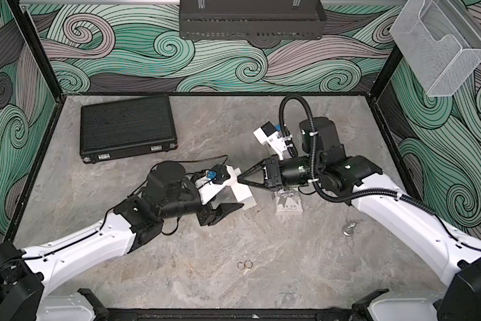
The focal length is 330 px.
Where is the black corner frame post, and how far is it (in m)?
(30, 29), 1.043 m
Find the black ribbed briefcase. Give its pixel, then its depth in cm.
(118, 129), 104.8 cm
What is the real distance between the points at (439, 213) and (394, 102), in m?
0.395
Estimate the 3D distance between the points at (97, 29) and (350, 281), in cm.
101.7
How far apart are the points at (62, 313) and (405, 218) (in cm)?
56.1
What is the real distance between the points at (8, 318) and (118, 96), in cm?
90.2
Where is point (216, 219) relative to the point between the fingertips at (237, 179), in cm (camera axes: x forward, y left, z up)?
-4.2, 4.9, -7.6
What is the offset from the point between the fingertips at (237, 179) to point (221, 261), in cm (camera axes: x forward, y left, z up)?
11.5, 3.1, -23.0
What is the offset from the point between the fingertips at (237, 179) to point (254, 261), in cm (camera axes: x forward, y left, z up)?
11.5, -5.5, -23.0
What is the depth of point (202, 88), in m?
1.260
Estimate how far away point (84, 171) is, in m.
1.028
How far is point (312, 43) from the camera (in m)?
1.126
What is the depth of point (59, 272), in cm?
45.9
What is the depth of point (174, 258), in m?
0.857
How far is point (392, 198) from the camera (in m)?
0.519
